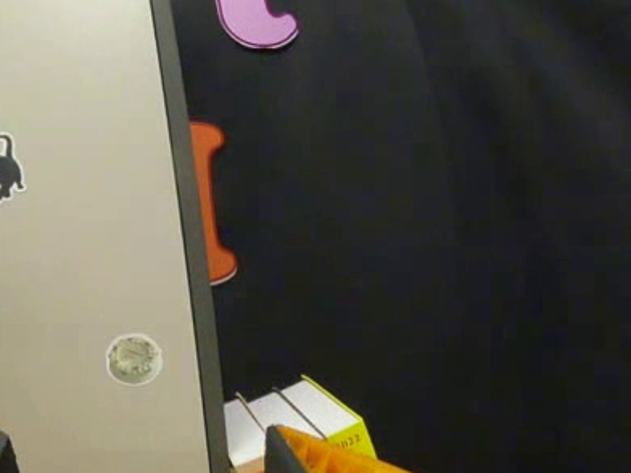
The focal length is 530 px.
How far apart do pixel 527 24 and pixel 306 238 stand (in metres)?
0.60

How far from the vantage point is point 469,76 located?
3.141 ft

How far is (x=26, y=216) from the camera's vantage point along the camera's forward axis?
34.0 cm

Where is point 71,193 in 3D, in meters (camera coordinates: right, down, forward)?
(-0.182, -0.036, 0.353)

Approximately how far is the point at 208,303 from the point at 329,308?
21.85 inches

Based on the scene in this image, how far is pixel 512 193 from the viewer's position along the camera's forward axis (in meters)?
0.92

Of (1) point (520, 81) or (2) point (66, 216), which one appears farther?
(1) point (520, 81)

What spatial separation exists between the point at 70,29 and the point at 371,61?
2.377 feet

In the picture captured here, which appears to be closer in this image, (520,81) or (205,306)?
(205,306)

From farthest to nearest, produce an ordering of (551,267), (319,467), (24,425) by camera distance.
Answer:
1. (551,267)
2. (24,425)
3. (319,467)

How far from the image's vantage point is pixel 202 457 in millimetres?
390

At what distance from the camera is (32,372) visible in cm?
34.0

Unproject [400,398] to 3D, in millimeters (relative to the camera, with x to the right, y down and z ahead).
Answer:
(188, 357, 975)

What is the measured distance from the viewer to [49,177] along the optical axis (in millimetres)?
346

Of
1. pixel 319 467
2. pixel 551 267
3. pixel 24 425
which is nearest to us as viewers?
pixel 319 467

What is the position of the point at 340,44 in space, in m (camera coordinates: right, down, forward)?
(0.070, -0.420, 0.954)

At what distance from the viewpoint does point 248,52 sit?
2.919 ft

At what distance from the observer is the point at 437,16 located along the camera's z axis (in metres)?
0.98

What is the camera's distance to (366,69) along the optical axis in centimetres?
96.9

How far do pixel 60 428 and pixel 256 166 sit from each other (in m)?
0.64

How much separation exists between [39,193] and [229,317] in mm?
563

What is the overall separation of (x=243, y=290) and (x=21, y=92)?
1.959 ft

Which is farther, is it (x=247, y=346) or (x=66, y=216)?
(x=247, y=346)
